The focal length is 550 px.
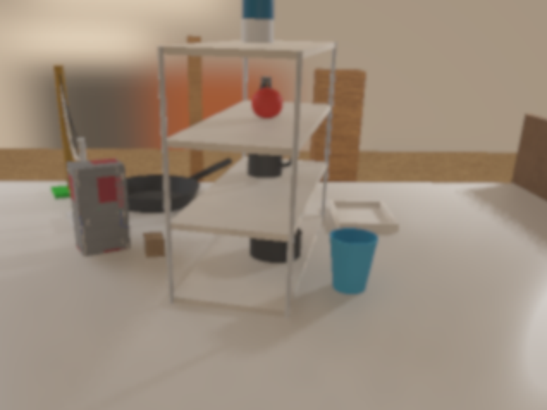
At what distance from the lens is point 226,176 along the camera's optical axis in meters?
1.16

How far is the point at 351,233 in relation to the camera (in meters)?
1.00

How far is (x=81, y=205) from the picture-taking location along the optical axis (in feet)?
3.46

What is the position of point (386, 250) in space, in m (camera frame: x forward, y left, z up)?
(1.170, -0.239, -0.099)

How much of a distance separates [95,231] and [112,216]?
0.150ft

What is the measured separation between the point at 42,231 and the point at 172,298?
473 millimetres

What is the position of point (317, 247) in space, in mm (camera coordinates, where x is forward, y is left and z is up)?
(1176, -93, -92)

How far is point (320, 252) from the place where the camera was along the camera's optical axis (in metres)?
1.15

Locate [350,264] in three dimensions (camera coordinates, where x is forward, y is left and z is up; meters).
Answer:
(0.939, -0.131, -0.103)

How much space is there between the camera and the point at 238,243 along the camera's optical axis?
45.31 inches

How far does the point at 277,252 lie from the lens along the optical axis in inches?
41.34

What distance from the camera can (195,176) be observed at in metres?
1.53

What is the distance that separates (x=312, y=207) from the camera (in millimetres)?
1443

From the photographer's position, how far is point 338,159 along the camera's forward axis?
2558mm
